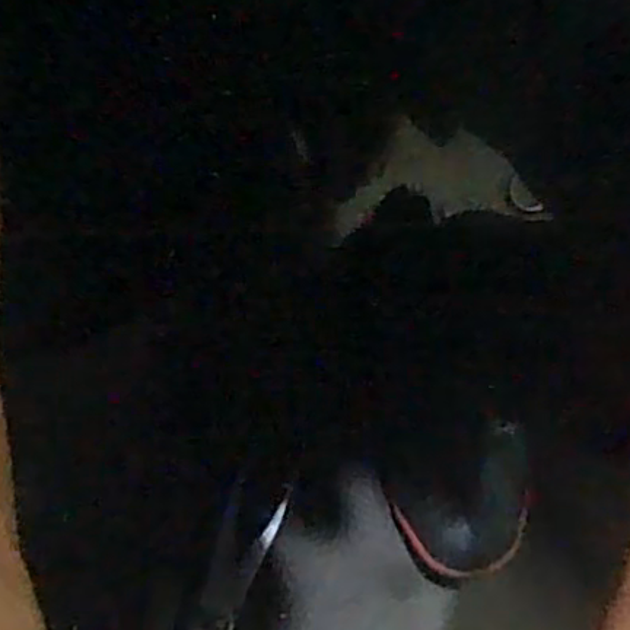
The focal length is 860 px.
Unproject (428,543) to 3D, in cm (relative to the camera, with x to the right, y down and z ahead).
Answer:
(7.8, 15.6, 60.7)

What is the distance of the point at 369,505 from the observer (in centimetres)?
62.6

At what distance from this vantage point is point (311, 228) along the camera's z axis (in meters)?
0.64

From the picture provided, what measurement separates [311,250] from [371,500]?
187 mm

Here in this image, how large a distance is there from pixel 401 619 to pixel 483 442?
13.1cm

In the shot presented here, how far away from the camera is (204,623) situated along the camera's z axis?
0.57 m

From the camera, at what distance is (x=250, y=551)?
59.7 cm

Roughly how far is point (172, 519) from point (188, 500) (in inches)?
0.65

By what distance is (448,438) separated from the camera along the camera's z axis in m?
0.62

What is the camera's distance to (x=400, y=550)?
2.022 feet

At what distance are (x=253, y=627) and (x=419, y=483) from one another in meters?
0.15

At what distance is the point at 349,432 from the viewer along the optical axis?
2.100ft

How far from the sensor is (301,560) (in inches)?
23.84

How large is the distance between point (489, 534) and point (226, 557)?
0.18 metres

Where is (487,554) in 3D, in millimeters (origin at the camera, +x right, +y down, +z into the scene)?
(116, 161, 595)

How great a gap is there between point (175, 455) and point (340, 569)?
138mm

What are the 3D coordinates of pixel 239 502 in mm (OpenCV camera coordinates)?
(-52, 129, 605)

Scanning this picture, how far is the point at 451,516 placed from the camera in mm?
606
